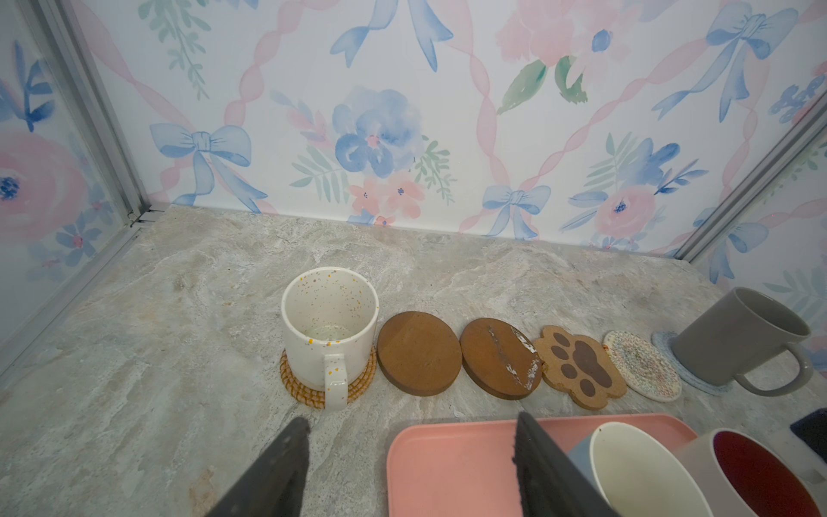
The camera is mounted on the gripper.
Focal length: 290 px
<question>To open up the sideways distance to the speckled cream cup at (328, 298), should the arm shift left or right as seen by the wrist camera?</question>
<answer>right</answer>
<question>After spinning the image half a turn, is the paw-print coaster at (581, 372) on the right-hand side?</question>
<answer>no</answer>
